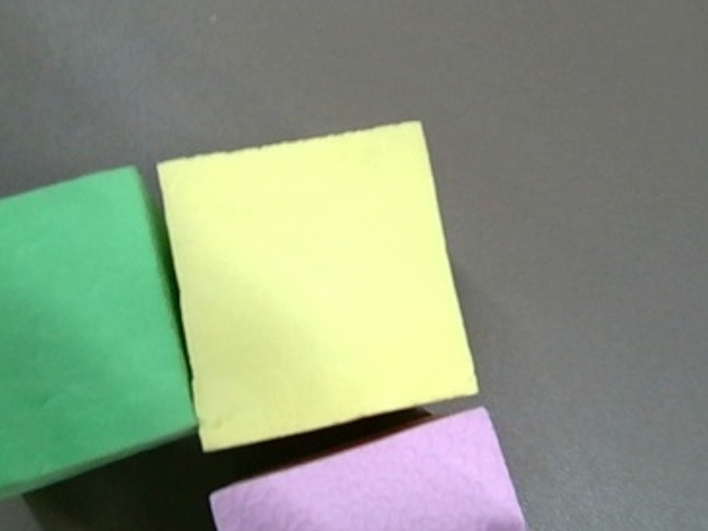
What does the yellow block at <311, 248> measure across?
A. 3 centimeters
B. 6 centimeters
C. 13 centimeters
B.
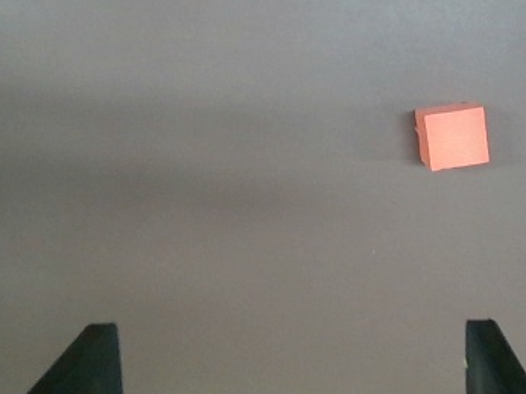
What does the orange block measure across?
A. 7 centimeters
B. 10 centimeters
A.
